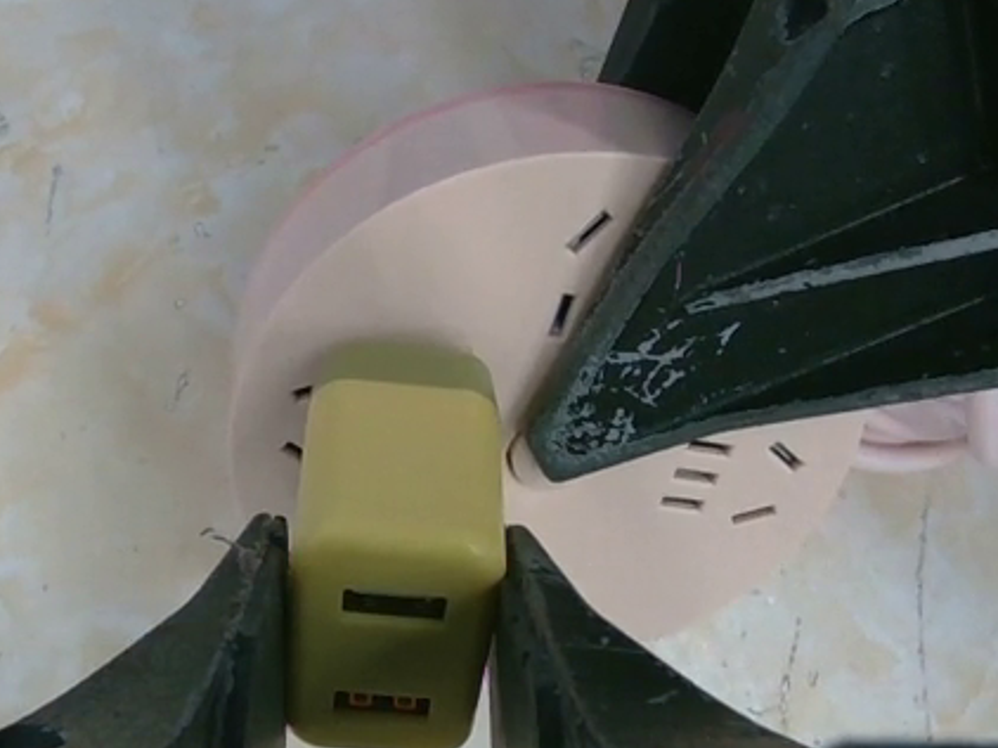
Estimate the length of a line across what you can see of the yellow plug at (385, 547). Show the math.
Real size ≈ 2.5 cm
Edge pixels: (291, 545), (504, 551)
Size in pixels = √((504 - 291)² + (551 - 545)²) = 213 px
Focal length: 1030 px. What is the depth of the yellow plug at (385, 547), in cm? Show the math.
Distance from the camera = focal length × real size / size in pixels = 1030 × 2.5 / 213 = 12.1 cm
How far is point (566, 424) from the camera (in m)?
0.156
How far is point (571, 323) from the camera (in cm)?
15.3
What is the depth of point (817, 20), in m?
0.120
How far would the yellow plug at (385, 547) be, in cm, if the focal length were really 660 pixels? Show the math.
Distance from the camera = focal length × real size / size in pixels = 660 × 2.5 / 213 = 7.7 cm
